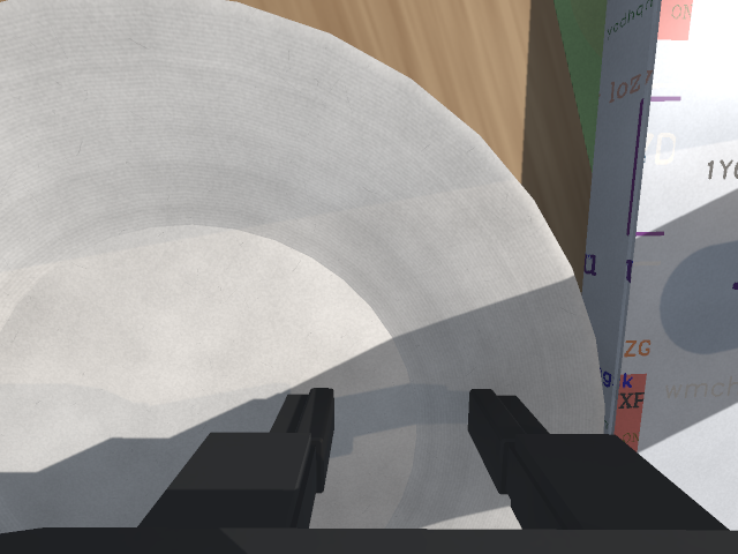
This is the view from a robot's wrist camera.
Is the spot at [76, 244] at less than 0.06 metres from the camera? Yes or no?
Answer: No
Please determine how far apart the spot at [618, 43] and the spot at [123, 251] are. Tell me briefly.
Answer: Somewhere around 0.149 metres.
Kindly provide the distance between the plate at [258, 268] and the spot at [200, 245]. Tell me briefly.
Answer: Straight line: 0.018 metres.
How far is the plate at [258, 268] from me, looking through this camera? Answer in a sentence.
Answer: It's roughly 0.103 metres from the lens.
What distance is the spot at [70, 470] from the camera at? Tell me briefly.
Answer: Around 0.111 metres.
Camera distance of the spot at [200, 245]? Tell me briefly.
Answer: Around 0.101 metres.
